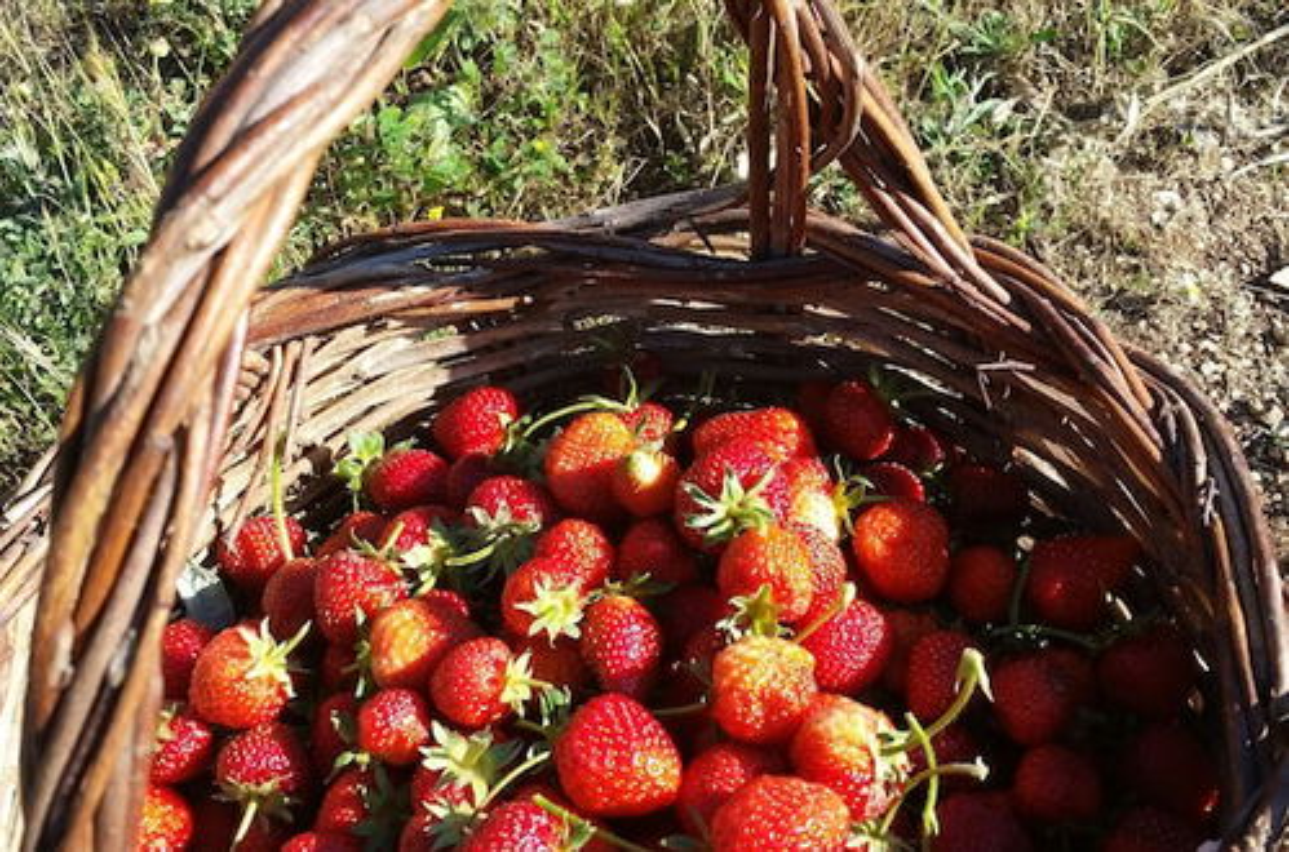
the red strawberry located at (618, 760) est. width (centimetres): 2.8
